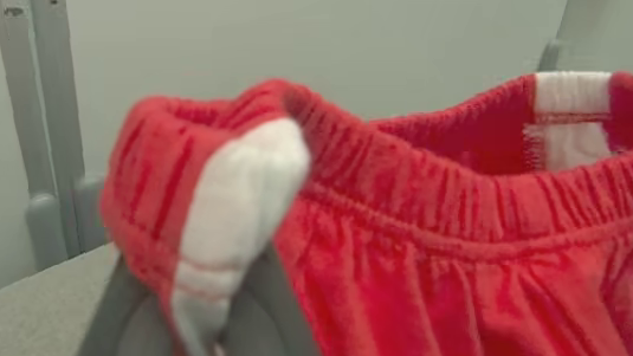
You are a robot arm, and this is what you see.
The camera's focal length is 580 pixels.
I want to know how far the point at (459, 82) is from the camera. 1142 mm
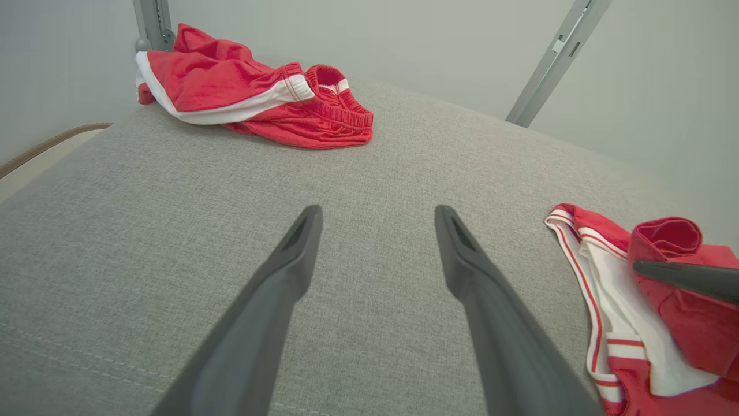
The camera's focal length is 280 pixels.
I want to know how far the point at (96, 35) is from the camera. 521 mm
